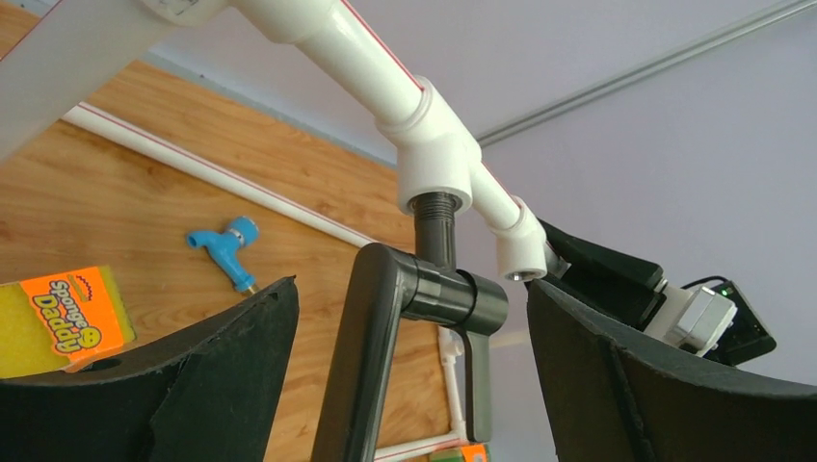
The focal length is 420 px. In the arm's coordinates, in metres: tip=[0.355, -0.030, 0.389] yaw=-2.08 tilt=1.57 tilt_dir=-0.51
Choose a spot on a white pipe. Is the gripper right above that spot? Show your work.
White pipe: pixel (92, 34)
Going straight down, the gripper lands at: (388, 292)
Gap right in the picture ≈ -0.112 m
Gap up in the picture ≈ 0.057 m
Picture right, in the arm's axes = (cos(yaw), sin(yaw)) = (cos(-2.08), sin(-2.08)) = (-0.487, -0.873)
Picture up, in the arm's axes = (-sin(yaw), cos(yaw)) = (0.873, -0.487)
Move = gap right × picture right + gap up × picture up = -0.112 × (-0.487, -0.873) + 0.057 × (0.873, -0.487) = (0.104, 0.070) m
New position = tip + move = (0.355, -0.030) + (0.104, 0.070) = (0.459, 0.040) m
Length of the move = √(0.104² + 0.070²) = 0.125 m
Lined up (within 0.02 m)? 0.125 ≥ 0.02, so no
